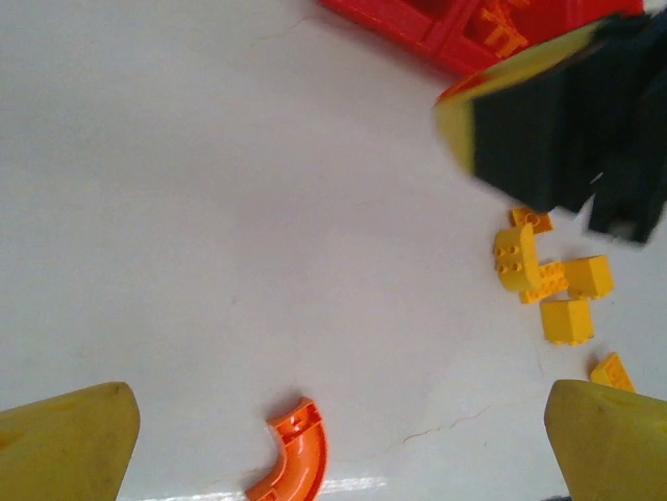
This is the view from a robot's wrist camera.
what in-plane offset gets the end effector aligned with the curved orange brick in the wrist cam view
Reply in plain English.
To aim the arm at the curved orange brick, jog it 2.8 cm to the left and 18.1 cm down.
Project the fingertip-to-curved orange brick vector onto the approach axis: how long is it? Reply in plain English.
In the pointing direction, the distance still to close between the jaws and the curved orange brick is 10.7 cm.
